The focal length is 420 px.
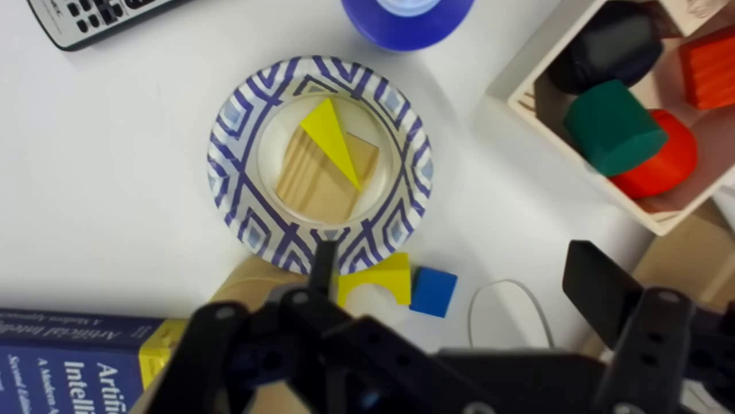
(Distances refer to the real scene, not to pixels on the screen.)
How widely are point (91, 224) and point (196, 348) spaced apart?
1.010 feet

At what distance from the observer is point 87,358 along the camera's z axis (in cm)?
32.7

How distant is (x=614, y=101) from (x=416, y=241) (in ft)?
0.540

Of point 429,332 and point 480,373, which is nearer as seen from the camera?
point 480,373

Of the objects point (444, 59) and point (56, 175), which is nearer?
point (444, 59)

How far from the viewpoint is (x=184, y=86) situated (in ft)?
0.986

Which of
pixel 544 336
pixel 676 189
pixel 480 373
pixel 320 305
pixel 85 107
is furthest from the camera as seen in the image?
pixel 544 336

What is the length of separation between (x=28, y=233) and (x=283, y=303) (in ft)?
1.132

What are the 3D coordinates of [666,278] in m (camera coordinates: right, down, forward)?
(0.214, 0.051, 0.304)

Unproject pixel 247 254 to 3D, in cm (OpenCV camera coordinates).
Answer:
(-10.0, 3.8, 34.2)

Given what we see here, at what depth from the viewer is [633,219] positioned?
1.062 ft

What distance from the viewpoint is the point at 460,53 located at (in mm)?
287

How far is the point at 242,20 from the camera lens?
0.285 metres

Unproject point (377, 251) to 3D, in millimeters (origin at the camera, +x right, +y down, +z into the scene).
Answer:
(5, 30, 291)

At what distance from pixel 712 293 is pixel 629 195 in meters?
0.106

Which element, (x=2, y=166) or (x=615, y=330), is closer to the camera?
(x=615, y=330)

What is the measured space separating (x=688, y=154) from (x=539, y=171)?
8.8cm

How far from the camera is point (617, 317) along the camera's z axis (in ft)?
0.415

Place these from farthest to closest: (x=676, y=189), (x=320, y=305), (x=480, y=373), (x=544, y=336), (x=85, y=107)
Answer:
(x=544, y=336), (x=85, y=107), (x=676, y=189), (x=320, y=305), (x=480, y=373)

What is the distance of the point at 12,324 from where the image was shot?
1.128ft

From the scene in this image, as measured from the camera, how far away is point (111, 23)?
10.75 inches

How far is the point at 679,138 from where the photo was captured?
0.256 m

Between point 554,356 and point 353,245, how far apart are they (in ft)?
0.707
